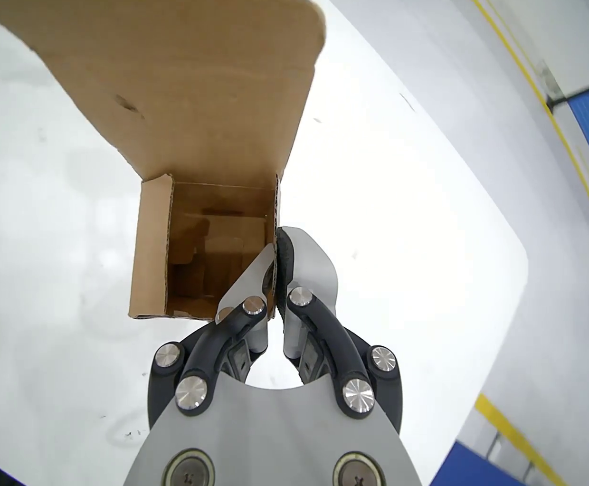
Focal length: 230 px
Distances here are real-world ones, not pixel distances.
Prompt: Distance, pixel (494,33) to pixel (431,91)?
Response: approximately 44.8 inches

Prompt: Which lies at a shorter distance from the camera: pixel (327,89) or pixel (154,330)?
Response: pixel (154,330)

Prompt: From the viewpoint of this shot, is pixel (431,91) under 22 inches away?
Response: no

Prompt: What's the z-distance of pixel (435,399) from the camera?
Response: approximately 11.5 inches

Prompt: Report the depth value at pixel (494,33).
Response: approximately 65.0 inches

